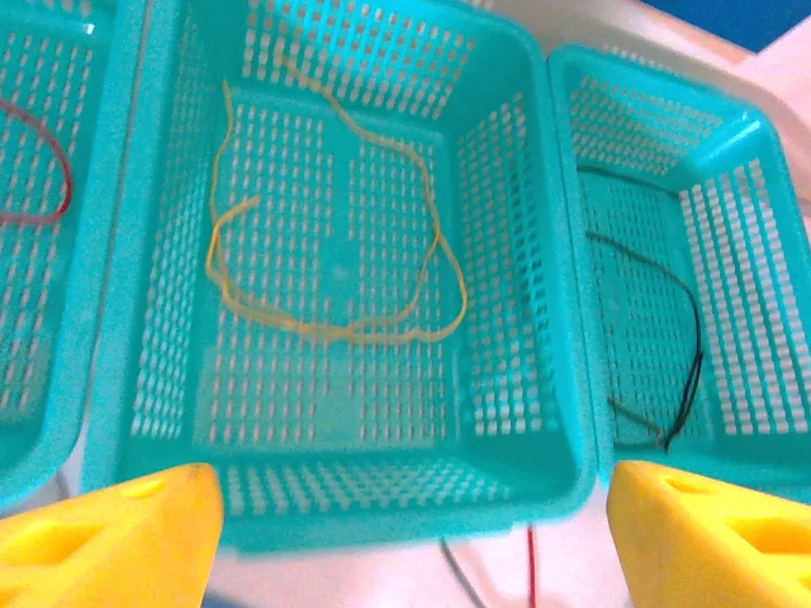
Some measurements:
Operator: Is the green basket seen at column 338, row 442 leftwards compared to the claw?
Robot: yes
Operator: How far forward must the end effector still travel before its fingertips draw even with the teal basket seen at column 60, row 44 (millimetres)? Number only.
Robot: 320
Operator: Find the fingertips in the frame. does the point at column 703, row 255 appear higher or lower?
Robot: higher
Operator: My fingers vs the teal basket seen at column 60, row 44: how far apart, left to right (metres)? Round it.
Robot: 0.25 left
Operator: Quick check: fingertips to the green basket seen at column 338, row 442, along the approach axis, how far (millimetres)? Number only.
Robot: 196
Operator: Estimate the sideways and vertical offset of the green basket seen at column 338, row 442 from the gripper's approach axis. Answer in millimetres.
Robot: 49 left and 161 down
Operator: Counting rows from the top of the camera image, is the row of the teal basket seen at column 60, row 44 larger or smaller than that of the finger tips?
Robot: smaller
